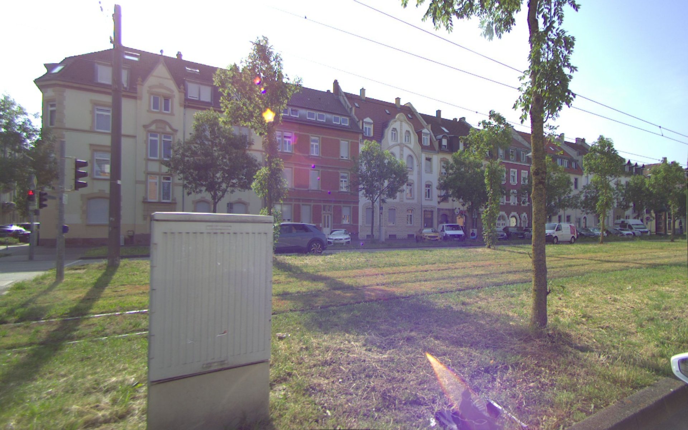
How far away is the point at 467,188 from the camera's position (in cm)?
3551

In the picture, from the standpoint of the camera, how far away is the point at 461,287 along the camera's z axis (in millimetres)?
8148

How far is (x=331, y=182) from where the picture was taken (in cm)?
3876

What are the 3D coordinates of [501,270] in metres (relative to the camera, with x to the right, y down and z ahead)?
(4.92, 1.61, 11.23)

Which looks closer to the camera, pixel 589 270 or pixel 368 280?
pixel 368 280

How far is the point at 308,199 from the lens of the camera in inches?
1471

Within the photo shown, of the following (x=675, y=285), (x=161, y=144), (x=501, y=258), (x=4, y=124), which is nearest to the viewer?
(x=675, y=285)

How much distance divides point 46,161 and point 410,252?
19672 mm

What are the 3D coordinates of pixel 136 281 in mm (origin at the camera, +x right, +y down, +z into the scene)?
(-5385, 1577, 9026)

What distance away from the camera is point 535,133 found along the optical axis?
4.27 meters

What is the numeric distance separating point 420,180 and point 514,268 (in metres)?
34.5

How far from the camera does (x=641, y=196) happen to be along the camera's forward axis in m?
54.8

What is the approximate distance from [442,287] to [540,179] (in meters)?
4.55

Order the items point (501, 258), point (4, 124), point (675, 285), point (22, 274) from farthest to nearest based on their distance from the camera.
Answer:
point (4, 124) → point (501, 258) → point (22, 274) → point (675, 285)

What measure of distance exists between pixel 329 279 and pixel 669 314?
6735mm

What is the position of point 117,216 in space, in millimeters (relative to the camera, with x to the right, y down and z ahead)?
(-7616, -44, 11710)

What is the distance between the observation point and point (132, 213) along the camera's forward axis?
1149 inches

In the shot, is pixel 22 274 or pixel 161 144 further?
pixel 161 144

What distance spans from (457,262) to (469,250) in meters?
5.19

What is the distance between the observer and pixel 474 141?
71.5 ft

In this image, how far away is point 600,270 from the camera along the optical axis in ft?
36.6

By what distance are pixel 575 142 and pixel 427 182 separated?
4849 cm

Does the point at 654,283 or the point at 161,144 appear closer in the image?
the point at 654,283
